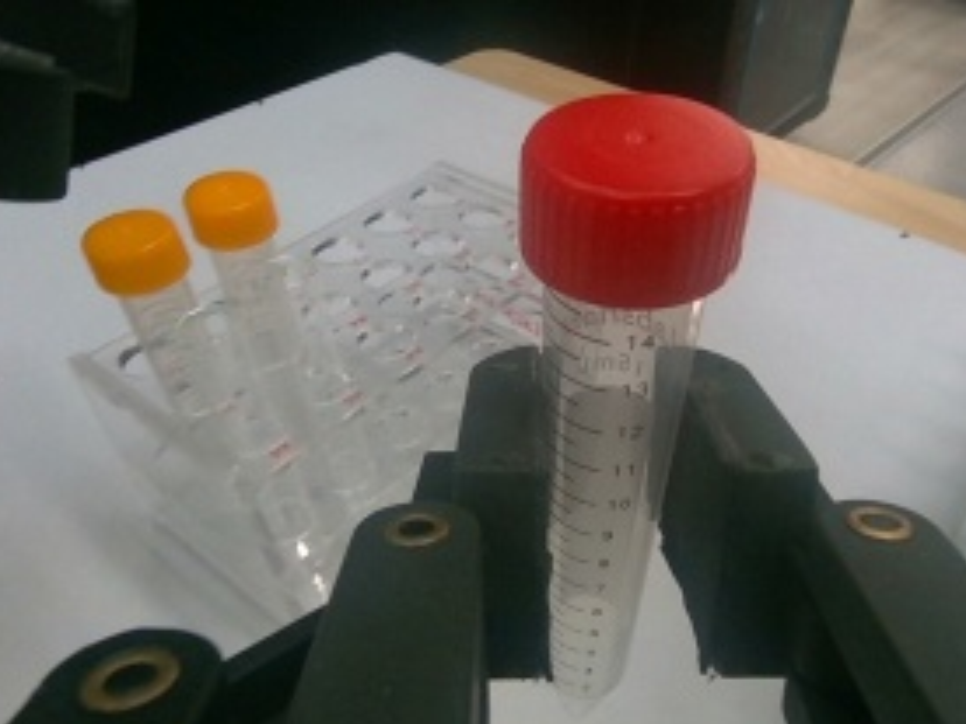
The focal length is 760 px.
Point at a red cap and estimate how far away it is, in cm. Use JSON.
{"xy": [638, 162], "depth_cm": 5.9}
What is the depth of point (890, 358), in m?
0.33
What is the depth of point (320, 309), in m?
0.24
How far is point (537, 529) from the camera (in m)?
0.07
